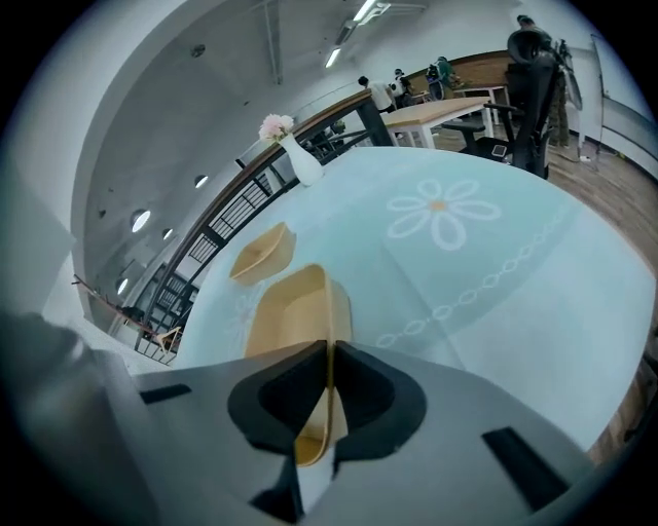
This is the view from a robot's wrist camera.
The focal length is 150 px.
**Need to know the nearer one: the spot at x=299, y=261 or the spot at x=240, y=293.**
spot at x=299, y=261

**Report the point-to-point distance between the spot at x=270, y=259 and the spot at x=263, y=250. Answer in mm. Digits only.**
110

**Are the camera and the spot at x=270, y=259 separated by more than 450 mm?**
no

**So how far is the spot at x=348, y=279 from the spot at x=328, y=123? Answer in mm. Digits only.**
879

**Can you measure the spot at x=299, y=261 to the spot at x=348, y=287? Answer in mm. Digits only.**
135

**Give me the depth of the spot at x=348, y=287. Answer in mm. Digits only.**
205

